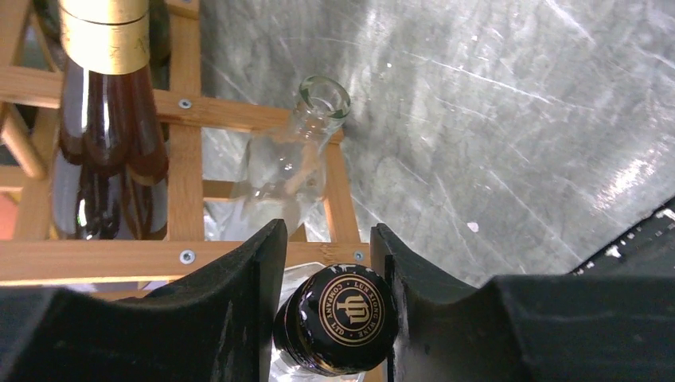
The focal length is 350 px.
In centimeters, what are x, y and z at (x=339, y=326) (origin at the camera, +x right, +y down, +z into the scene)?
(-0.1, 3.7, 9.4)

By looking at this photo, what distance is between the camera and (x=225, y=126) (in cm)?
23.6

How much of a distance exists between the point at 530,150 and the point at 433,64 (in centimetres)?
7.9

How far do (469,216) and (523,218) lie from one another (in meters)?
0.039

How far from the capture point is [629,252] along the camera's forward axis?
21.4 cm

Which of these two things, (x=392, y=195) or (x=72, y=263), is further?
(x=392, y=195)

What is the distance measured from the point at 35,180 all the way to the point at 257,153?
0.168 m

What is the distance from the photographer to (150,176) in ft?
0.663

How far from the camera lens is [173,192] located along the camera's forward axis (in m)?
0.208

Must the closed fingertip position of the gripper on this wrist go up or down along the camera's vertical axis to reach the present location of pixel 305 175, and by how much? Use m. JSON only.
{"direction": "up", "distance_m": 0.028}

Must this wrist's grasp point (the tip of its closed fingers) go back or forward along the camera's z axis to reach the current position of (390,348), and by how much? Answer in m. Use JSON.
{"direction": "back", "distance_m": 0.051}

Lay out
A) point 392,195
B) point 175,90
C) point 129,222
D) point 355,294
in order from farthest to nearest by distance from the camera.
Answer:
point 392,195
point 175,90
point 129,222
point 355,294

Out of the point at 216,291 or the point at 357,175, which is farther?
the point at 357,175

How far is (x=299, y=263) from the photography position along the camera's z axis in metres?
0.213

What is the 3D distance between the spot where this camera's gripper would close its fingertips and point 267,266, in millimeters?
39

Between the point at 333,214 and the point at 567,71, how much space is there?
0.529 feet

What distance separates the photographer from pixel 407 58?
215 millimetres

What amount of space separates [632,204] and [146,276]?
0.884ft

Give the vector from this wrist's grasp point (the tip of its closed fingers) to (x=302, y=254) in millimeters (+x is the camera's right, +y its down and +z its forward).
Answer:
(-20, 22, 67)

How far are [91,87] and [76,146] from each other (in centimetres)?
4.6

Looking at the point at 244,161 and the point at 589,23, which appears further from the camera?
the point at 244,161

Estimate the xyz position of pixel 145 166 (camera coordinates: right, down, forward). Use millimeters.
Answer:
(-112, -13, 194)

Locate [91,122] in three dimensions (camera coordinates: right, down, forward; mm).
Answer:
(-120, -32, 163)

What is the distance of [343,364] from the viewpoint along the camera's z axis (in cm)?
9.4

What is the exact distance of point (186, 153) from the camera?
0.724ft

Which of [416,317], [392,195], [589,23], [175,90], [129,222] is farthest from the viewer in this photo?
[392,195]

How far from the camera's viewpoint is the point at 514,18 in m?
0.171
